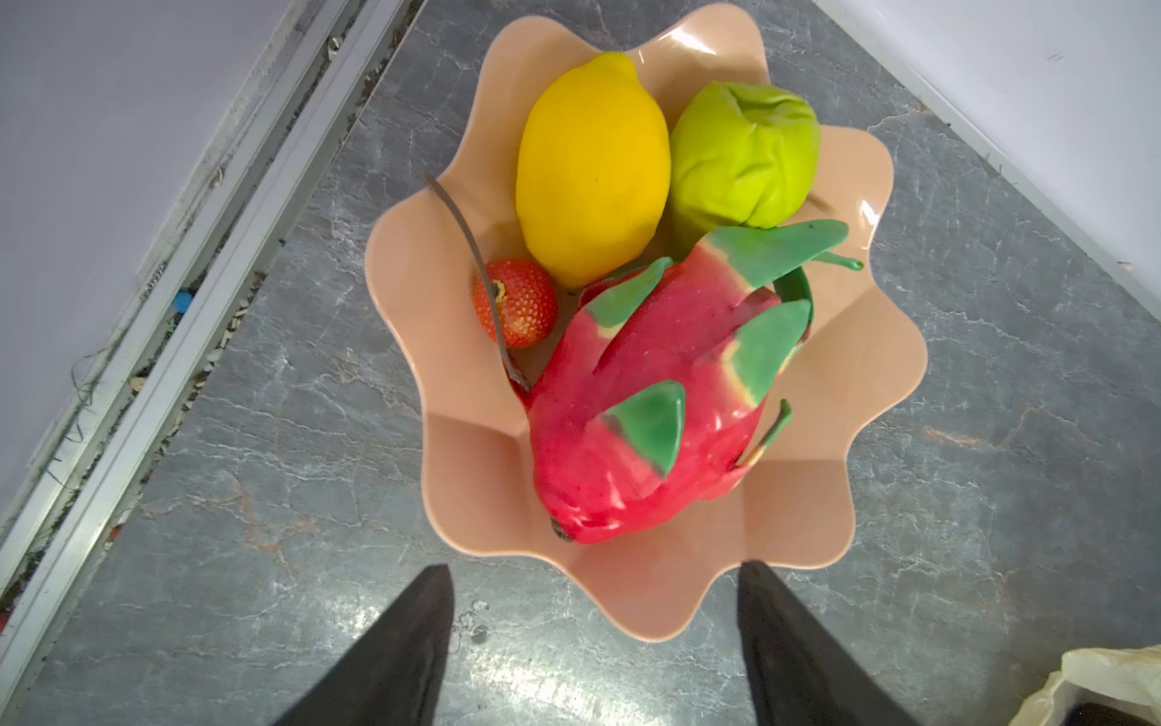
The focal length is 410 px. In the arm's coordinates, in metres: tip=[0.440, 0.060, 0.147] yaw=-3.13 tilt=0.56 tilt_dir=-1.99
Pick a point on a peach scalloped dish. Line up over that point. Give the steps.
Peach scalloped dish: pixel (478, 478)
Spot straight below the gripper: (542, 511)
Offset right in the image ≈ -0.023 m
Offset up in the image ≈ 0.007 m
Image right, in the arm's axes = (cos(yaw), sin(yaw)) = (cos(-3.13), sin(-3.13)) = (-1.000, -0.012)
Image up, in the arm's axes = (-sin(yaw), cos(yaw)) = (0.012, -1.000)
Move = offset right × image right + offset up × image up = -0.023 × (-1.000, -0.012) + 0.007 × (0.012, -1.000) = (0.023, -0.007) m
Goal = tip + move = (0.440, 0.060) + (0.023, -0.007) = (0.463, 0.053) m
Length of the move = √(0.023² + (-0.007)²) = 0.024 m
Lined up before the move (within 0.02 m)? 0.024 ≥ 0.02, so no
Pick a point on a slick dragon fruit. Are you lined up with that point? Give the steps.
Slick dragon fruit: pixel (653, 402)
Spot straight below the gripper: (542, 511)
Offset right in the image ≈ 0.028 m
Offset up in the image ≈ 0.040 m
Image right, in the arm's axes = (cos(yaw), sin(yaw)) = (cos(-3.13), sin(-3.13)) = (-1.000, -0.012)
Image up, in the arm's axes = (-sin(yaw), cos(yaw)) = (0.012, -1.000)
Move = offset right × image right + offset up × image up = 0.028 × (-1.000, -0.012) + 0.040 × (0.012, -1.000) = (-0.028, -0.040) m
Goal = tip + move = (0.440, 0.060) + (-0.028, -0.040) = (0.412, 0.020) m
Length of the move = √((-0.028)² + (-0.040)²) = 0.049 m
Lined up (within 0.02 m)? 0.049 ≥ 0.02, so no
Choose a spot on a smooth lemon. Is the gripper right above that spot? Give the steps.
Smooth lemon: pixel (593, 169)
Spot straight below the gripper: (542, 511)
Offset right in the image ≈ 0.016 m
Offset up in the image ≈ 0.117 m
Image right, in the arm's axes = (cos(yaw), sin(yaw)) = (cos(-3.13), sin(-3.13)) = (-1.000, -0.012)
Image up, in the arm's axes = (-sin(yaw), cos(yaw)) = (0.012, -1.000)
Move = offset right × image right + offset up × image up = 0.016 × (-1.000, -0.012) + 0.117 × (0.012, -1.000) = (-0.015, -0.117) m
Goal = tip + move = (0.440, 0.060) + (-0.015, -0.117) = (0.425, -0.057) m
Length of the move = √((-0.015)² + (-0.117)²) = 0.118 m
Lined up (within 0.02 m)? 0.118 ≥ 0.02, so no
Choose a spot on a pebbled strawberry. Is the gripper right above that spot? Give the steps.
Pebbled strawberry: pixel (518, 302)
Spot straight below the gripper: (542, 511)
Offset right in the image ≈ -0.007 m
Offset up in the image ≈ 0.075 m
Image right, in the arm's axes = (cos(yaw), sin(yaw)) = (cos(-3.13), sin(-3.13)) = (-1.000, -0.012)
Image up, in the arm's axes = (-sin(yaw), cos(yaw)) = (0.012, -1.000)
Move = offset right × image right + offset up × image up = -0.007 × (-1.000, -0.012) + 0.075 × (0.012, -1.000) = (0.008, -0.075) m
Goal = tip + move = (0.440, 0.060) + (0.008, -0.075) = (0.448, -0.015) m
Length of the move = √(0.008² + (-0.075)²) = 0.075 m
Lined up (within 0.02 m)? 0.075 ≥ 0.02, so no
